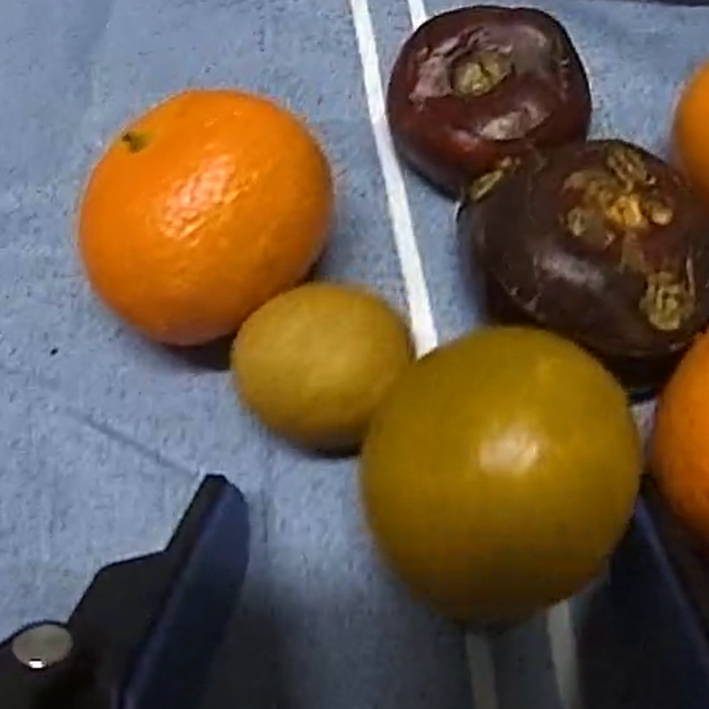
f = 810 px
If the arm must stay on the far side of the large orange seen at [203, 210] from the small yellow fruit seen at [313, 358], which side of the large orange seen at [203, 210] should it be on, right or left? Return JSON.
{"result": "left"}
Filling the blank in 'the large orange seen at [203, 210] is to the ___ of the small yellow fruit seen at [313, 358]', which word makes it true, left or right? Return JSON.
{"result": "left"}
